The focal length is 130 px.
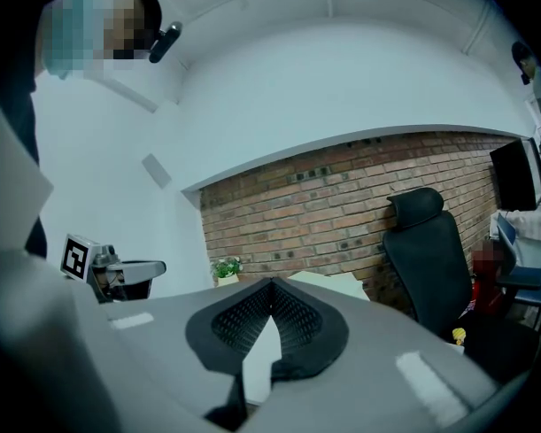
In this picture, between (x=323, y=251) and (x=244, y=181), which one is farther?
(x=244, y=181)

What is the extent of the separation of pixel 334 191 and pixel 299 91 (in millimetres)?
590

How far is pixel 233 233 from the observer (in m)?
0.830

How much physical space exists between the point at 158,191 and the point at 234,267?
0.698m

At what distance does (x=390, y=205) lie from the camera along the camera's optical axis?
0.557 meters

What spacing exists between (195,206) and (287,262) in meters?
0.734

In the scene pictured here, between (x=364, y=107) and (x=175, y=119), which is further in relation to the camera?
(x=175, y=119)

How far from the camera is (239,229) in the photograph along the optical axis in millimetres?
818

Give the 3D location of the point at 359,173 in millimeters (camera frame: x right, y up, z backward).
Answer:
(470, 224, -613)

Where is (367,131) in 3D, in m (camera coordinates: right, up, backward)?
(0.462, 0.401, -0.481)

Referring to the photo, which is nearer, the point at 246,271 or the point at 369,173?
the point at 369,173

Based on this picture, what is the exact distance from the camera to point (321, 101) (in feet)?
1.723

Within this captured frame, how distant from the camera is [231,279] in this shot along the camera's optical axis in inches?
28.53

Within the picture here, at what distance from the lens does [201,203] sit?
3.024 ft

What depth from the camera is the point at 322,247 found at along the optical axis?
0.666 m

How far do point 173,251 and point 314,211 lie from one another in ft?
2.750

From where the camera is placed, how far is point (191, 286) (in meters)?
0.720

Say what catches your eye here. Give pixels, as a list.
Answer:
- box (330, 284)
